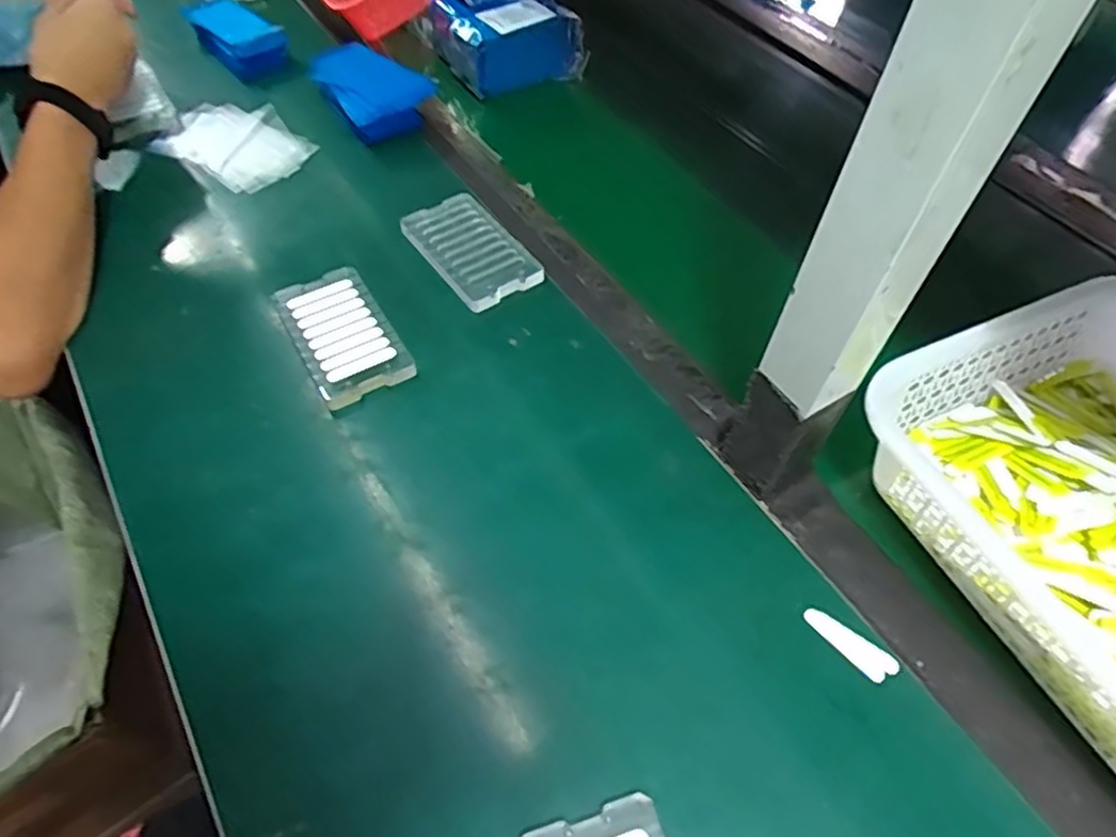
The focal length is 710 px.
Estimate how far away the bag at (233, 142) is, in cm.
68.1
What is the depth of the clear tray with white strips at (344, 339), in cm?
53.4
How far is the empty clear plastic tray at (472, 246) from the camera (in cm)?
59.3
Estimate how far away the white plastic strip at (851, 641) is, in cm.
40.4
